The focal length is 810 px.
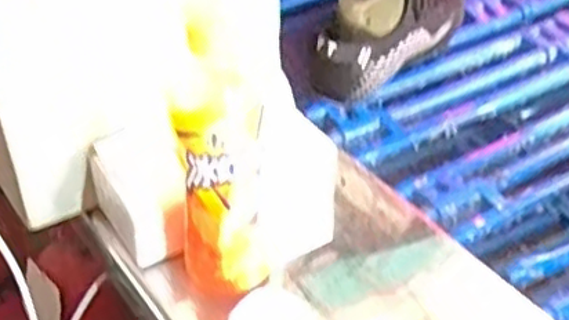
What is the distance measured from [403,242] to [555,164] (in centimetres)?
22.4

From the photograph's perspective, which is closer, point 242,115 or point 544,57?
point 242,115

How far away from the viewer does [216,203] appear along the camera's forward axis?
1.771 ft

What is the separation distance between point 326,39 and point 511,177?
8.64 inches

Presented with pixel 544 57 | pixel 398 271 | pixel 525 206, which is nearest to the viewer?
pixel 398 271

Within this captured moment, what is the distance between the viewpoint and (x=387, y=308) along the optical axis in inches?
22.88

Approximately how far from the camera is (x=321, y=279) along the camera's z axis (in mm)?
600

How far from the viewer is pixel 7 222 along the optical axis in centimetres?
130.3

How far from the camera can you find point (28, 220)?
655 millimetres

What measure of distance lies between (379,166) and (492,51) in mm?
244

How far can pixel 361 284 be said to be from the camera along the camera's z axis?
60.0 centimetres

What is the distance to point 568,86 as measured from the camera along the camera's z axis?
3.071ft

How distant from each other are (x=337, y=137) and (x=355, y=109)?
0.158 ft

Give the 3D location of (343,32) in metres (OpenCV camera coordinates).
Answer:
(0.056, -0.121, 0.793)

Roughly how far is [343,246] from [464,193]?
0.167 m

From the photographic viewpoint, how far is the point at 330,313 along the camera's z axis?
573 millimetres

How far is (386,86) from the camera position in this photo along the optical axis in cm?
88.0

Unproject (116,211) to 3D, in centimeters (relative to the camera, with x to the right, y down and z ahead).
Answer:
(-13.1, 4.0, 62.2)

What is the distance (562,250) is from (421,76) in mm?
308

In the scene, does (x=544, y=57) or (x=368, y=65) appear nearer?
(x=368, y=65)

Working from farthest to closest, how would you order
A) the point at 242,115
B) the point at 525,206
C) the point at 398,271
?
the point at 525,206, the point at 398,271, the point at 242,115

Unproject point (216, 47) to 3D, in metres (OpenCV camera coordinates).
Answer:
(-0.044, -0.071, 0.520)
